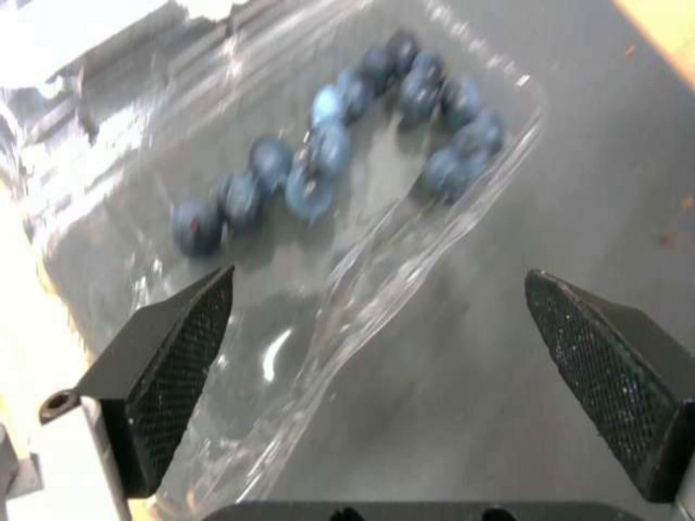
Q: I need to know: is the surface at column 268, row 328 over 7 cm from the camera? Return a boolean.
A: true
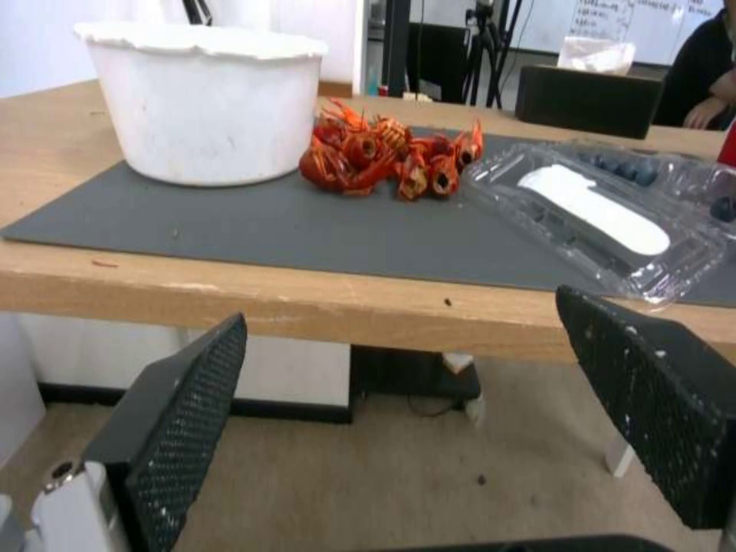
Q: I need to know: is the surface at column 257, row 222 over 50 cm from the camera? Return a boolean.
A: false
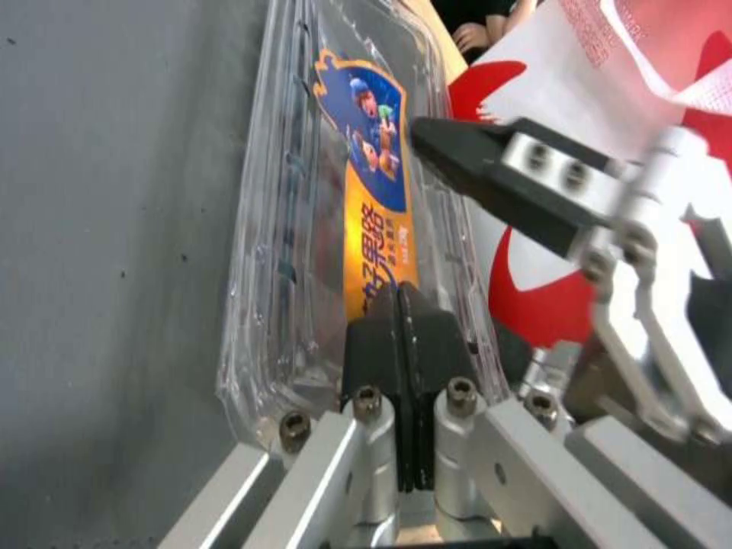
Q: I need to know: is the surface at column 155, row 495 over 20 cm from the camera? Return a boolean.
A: false
